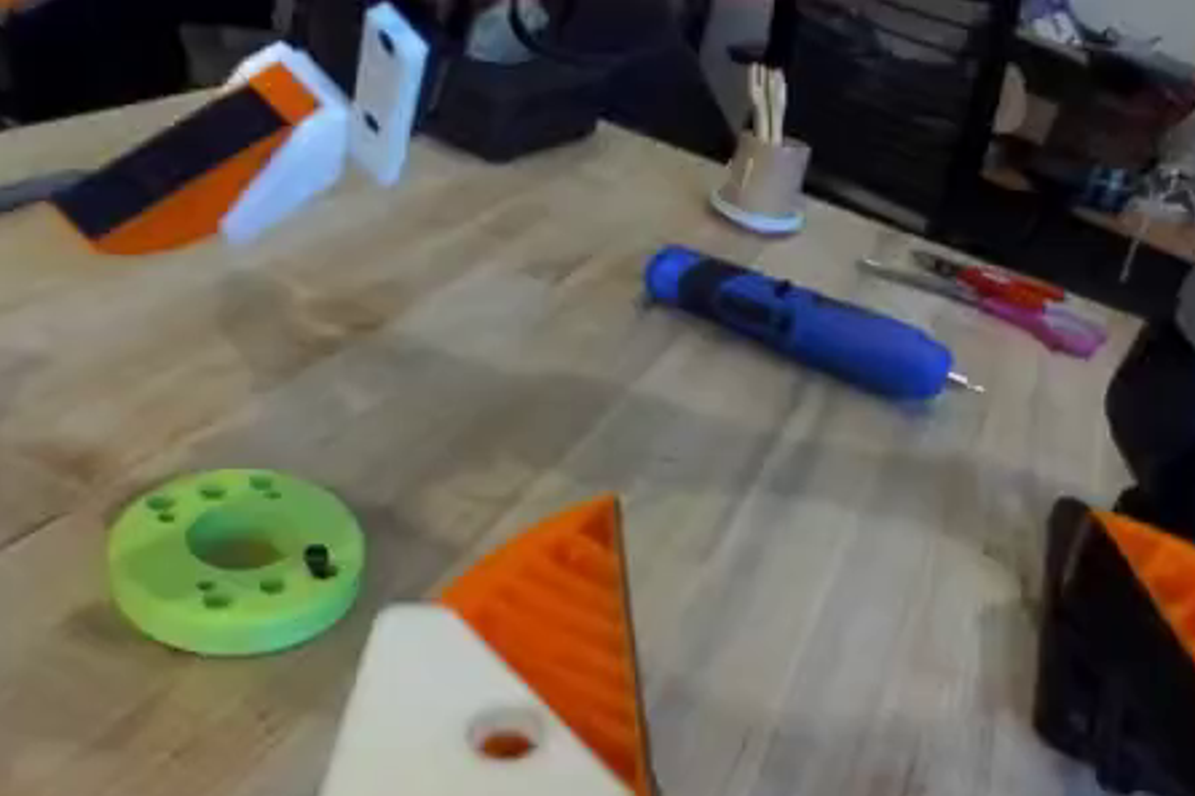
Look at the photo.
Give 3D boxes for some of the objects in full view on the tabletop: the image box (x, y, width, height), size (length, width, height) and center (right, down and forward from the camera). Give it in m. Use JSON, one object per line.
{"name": "green plastic ring", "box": [107, 469, 257, 188], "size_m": [0.085, 0.083, 0.022], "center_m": [-0.133, 0.061, 0.365]}

